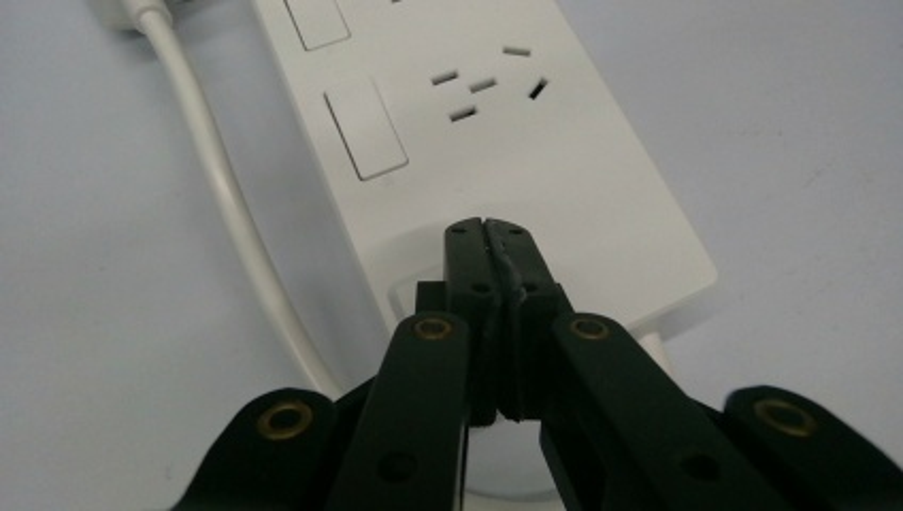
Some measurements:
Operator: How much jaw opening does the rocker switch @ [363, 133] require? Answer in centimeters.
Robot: 1.4 centimeters
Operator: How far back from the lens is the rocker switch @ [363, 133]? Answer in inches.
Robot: 4.9 inches
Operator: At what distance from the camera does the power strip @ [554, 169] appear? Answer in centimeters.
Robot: 12.6 centimeters
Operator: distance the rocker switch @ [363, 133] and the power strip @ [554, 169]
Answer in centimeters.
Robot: 5.3 centimeters
